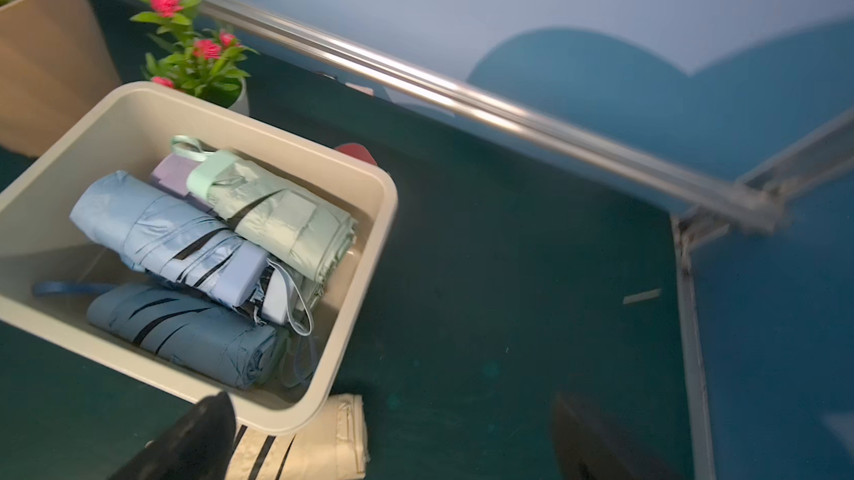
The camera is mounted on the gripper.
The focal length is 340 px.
end effector lateral offset to the darker blue umbrella near (184, 329) - 0.180 m to the left
the darker blue umbrella near (184, 329) forward offset from the fingertips along the gripper's axis - 0.169 m
